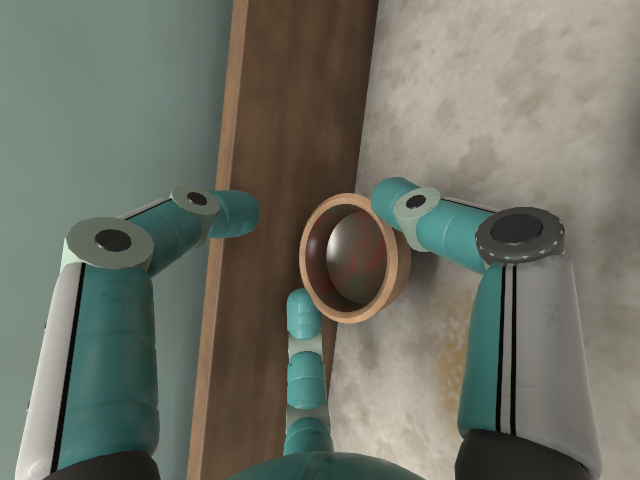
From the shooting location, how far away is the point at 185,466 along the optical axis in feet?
0.62

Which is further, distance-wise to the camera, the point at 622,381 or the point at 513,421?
the point at 622,381

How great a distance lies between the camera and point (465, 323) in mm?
146

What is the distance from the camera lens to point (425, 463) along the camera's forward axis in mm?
157

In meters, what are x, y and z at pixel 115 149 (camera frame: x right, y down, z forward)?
(-0.099, -0.044, 0.144)

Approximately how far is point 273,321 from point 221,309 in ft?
0.11

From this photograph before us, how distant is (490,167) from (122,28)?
185mm

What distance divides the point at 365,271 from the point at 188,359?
0.12 metres

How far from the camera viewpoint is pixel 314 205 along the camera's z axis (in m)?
0.18

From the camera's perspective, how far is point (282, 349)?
0.570 ft

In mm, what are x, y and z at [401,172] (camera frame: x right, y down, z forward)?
(48, -40, 175)

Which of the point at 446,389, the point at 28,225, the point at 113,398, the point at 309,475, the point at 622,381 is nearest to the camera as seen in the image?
the point at 309,475

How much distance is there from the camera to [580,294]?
0.380 feet

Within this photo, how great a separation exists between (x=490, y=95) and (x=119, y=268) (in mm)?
165

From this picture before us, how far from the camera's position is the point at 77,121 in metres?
0.13

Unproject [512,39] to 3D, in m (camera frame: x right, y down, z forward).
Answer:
(0.088, -0.092, 0.137)

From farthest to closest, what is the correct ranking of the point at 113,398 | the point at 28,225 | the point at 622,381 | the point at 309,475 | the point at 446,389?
the point at 446,389 > the point at 28,225 > the point at 622,381 > the point at 113,398 > the point at 309,475

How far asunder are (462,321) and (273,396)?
113 mm

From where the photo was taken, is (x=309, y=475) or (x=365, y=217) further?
(x=365, y=217)

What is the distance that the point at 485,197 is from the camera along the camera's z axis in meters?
0.14

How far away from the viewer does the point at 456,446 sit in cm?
14.6

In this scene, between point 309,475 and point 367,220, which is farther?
point 367,220

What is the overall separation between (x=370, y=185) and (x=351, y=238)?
49 mm
